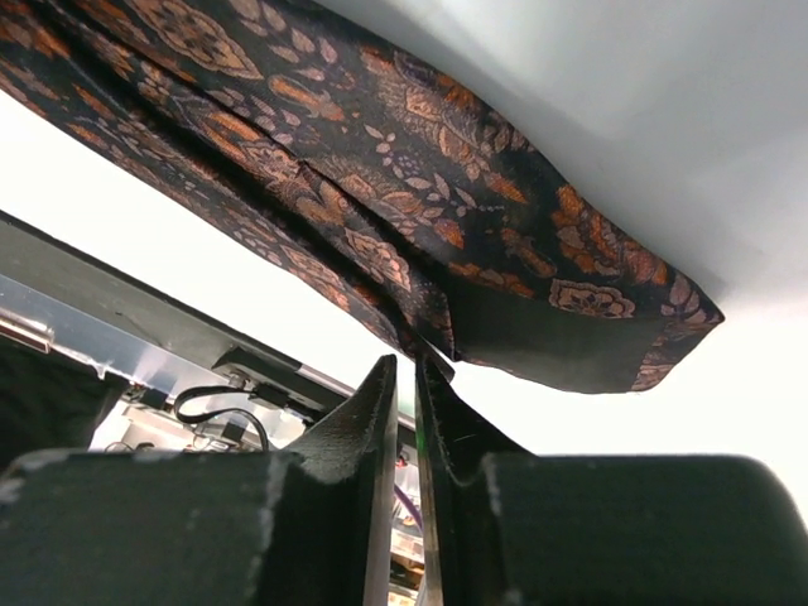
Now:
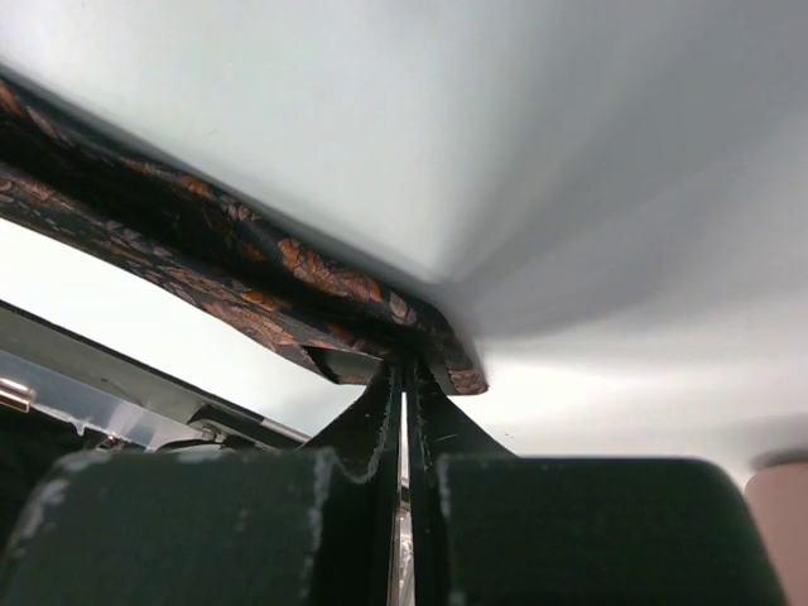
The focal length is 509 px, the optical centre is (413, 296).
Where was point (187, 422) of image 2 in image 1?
[212, 367]
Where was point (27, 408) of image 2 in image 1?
[46, 348]
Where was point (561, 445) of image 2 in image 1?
[713, 409]
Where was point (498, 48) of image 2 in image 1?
out of view
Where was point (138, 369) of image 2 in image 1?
[157, 300]
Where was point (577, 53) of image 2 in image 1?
out of view
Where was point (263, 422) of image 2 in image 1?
[300, 369]
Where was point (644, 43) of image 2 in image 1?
out of view
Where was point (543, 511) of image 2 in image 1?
on the gripper
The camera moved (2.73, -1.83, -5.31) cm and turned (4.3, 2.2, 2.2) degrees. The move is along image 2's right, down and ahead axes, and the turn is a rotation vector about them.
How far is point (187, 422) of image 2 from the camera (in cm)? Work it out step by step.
Match in image 1: (212, 367)
Lens distortion: small
Without the rotation = (212, 367) rotated by (-4.3, -2.2, -2.2) degrees = (190, 416)
Shift in y = 416 - 422 = -6 px, too small to triangulate
Estimated depth ≈ 37.9 cm
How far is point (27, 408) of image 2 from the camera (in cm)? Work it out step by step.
Match in image 1: (46, 348)
Lens distortion: too large to triangulate
Estimated depth ≈ 64.7 cm
